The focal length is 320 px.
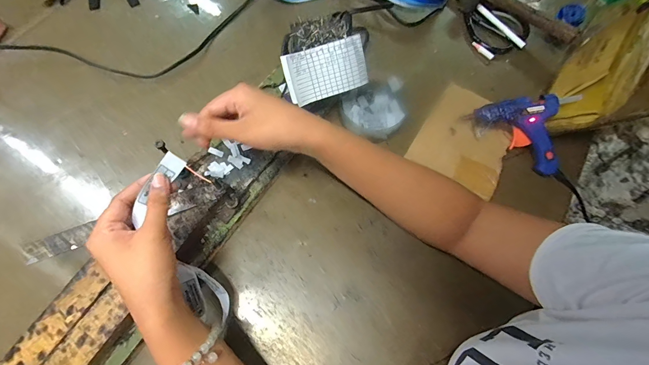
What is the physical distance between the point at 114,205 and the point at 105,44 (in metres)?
0.38

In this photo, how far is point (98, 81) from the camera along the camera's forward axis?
1.619ft

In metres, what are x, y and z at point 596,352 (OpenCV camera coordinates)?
(0.174, 0.108, 0.203)

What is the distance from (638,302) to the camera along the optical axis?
0.647 feet

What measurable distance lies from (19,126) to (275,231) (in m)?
0.41

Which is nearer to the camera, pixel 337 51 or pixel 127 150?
pixel 337 51

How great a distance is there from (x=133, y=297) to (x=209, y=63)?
37.9 cm

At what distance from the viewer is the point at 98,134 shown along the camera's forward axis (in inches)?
18.10

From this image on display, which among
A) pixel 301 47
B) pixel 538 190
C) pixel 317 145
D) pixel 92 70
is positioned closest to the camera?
pixel 317 145

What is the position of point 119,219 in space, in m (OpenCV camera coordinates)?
(-0.182, 0.033, 0.282)

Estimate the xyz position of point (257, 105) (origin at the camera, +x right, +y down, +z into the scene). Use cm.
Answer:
(-6.3, -7.2, 29.8)

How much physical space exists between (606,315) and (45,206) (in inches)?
22.95

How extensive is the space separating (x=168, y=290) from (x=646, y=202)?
592 mm

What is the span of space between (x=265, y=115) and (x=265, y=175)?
0.14m

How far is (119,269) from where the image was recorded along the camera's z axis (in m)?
0.26

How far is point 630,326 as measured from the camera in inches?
7.72

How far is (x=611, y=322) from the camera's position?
205mm

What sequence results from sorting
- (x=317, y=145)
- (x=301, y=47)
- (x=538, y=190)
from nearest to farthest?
(x=317, y=145), (x=301, y=47), (x=538, y=190)

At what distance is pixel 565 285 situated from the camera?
9.38 inches

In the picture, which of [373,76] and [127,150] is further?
[373,76]

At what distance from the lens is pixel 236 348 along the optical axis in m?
0.36

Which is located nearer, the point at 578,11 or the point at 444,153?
the point at 444,153

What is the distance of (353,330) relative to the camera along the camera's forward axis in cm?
37.4
